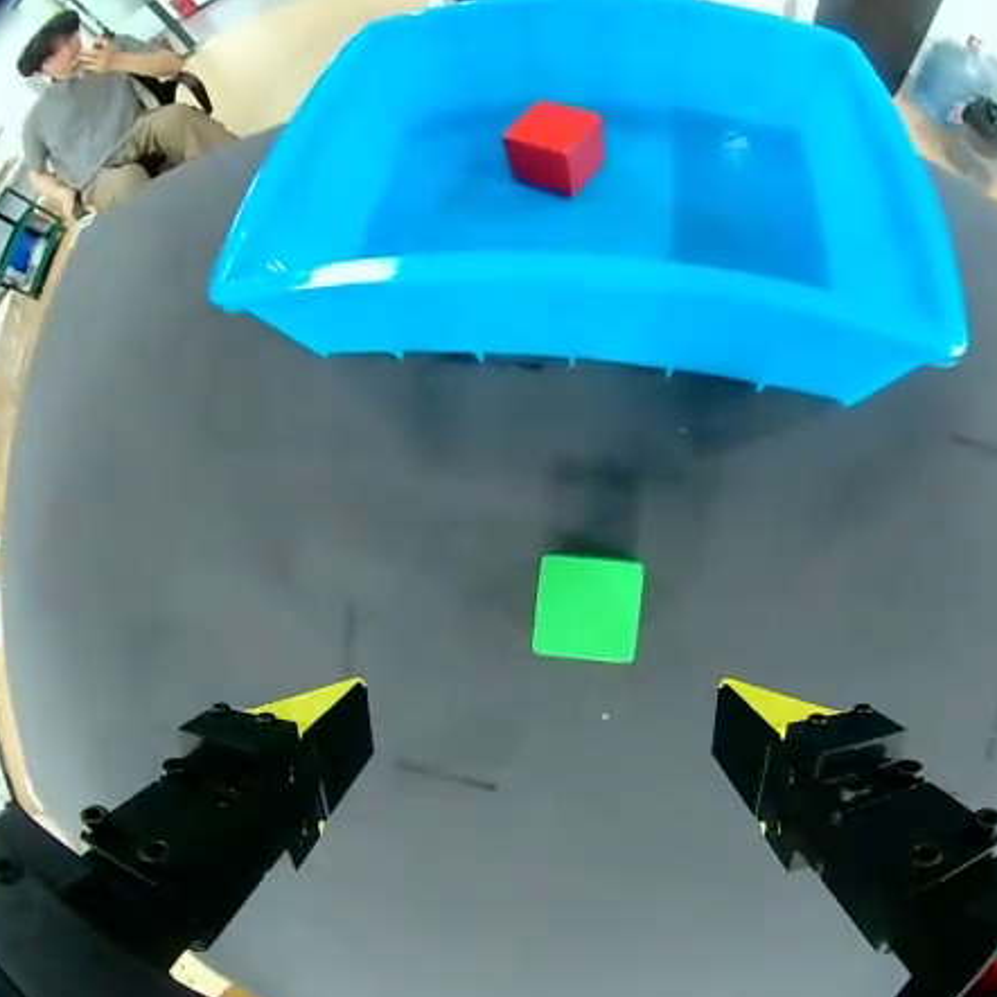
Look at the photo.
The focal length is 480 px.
- Hey, how would you shift the green cube at pixel (x=587, y=605) so it ends up where the blue plastic box at pixel (x=756, y=235) is? Use the camera's left/right, up/down and forward/back.
Options: right: 73 mm, up: 142 mm, forward: 24 mm | left: 73 mm, down: 142 mm, forward: 24 mm | left: 73 mm, up: 142 mm, forward: 24 mm | right: 73 mm, down: 142 mm, forward: 24 mm
- right: 73 mm, up: 142 mm, forward: 24 mm
- With fingers that open to 10 mm, is the green cube at pixel (x=587, y=605) too wide for the gripper to close around it?
Options: Yes | No
- Yes
- Someone wants to drag the blue plastic box at pixel (x=756, y=235) to the red cube at pixel (x=556, y=143). Do they drag it right or left in the picture?
Options: left | right
- left
- When the green cube at pixel (x=587, y=605) is moved to the red cube at pixel (x=556, y=143), is the motion up or down in the image?
Options: up | down
- up
